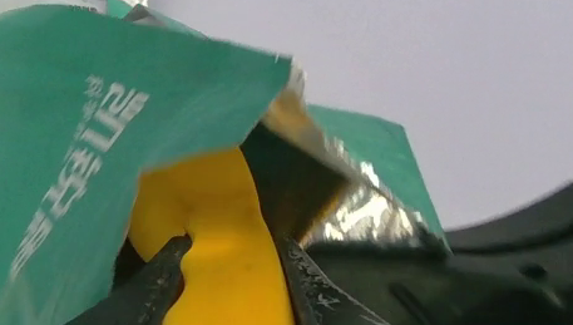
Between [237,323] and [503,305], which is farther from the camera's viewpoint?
[503,305]

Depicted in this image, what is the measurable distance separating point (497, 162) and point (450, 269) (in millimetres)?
691

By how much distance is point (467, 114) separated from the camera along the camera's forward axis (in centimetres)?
82.9

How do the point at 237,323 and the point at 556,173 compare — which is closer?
the point at 237,323

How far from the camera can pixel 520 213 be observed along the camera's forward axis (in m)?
0.218

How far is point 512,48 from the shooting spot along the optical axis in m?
0.819

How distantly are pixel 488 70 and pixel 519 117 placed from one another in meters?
0.082

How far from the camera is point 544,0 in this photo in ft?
2.665

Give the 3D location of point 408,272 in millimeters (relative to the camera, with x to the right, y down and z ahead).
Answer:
(41, 38, 187)

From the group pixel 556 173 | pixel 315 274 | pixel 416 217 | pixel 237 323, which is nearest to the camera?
pixel 237 323

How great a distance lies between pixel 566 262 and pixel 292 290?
127 millimetres

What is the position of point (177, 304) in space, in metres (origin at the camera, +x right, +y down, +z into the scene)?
(-0.020, 0.025, 0.095)

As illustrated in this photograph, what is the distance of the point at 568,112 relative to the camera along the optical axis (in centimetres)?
81.6

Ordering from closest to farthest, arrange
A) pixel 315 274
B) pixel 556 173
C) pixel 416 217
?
pixel 315 274 < pixel 416 217 < pixel 556 173

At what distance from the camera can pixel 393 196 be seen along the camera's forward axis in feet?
0.563

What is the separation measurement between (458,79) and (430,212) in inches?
27.14

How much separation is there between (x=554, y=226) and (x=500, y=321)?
4.1 centimetres

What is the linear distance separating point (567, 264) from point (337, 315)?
5.16 inches

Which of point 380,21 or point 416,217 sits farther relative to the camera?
point 380,21

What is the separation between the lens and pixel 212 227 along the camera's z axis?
13.4 cm

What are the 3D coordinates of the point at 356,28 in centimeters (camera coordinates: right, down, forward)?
(10.4, -20.3, 83.5)

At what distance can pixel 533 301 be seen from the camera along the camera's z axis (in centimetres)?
18.6

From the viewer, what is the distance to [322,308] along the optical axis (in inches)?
3.64
